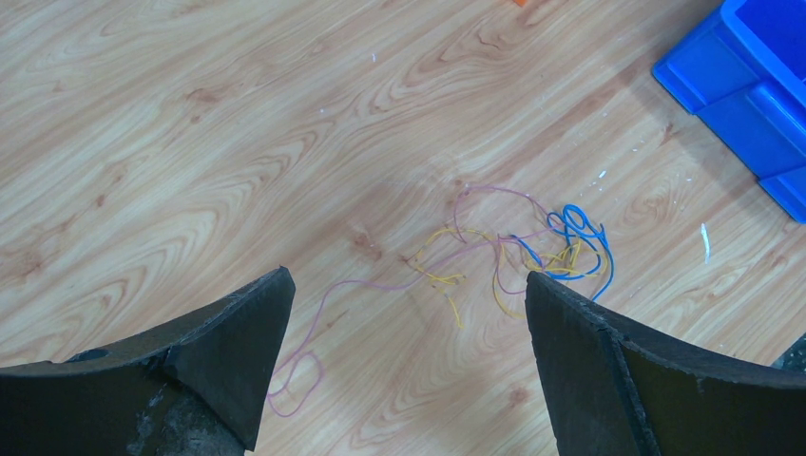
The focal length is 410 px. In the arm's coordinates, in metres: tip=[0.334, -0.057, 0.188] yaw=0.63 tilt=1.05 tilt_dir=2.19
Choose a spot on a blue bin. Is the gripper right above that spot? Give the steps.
Blue bin: at (731, 71)
Going straight down, the gripper lands at: (400, 290)
Error right in the picture ≈ 0.241 m
Error up in the picture ≈ 0.163 m
Picture right, in the arm's axes = (cos(yaw), sin(yaw)) = (cos(0.63), sin(0.63)) = (0.808, 0.589)
Picture up, in the arm's axes = (-sin(yaw), cos(yaw)) = (-0.589, 0.808)
Move = error right × picture right + error up × picture up = 0.241 × (0.808, 0.589) + 0.163 × (-0.589, 0.808) = (0.099, 0.274) m
New position = tip + move = (0.334, -0.057) + (0.099, 0.274) = (0.433, 0.217) m
Distance to move = √(0.099² + 0.274²) = 0.291 m
Lined up (within 0.02 m)? 0.291 ≥ 0.02, so no
